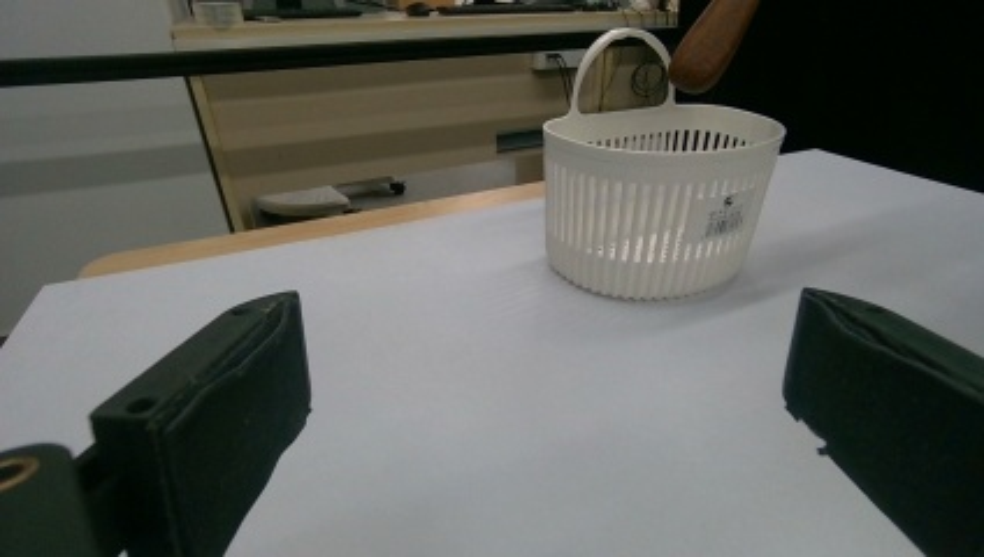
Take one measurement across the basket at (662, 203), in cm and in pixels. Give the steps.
Actual span ≈ 14.4 cm
Opposite edges: (545, 138), (762, 206)
Span in pixels = √((762 - 545)² + (206 - 138)²) = 227 px
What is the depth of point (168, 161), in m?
1.21
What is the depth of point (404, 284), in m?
0.36
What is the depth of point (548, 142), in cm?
32.5
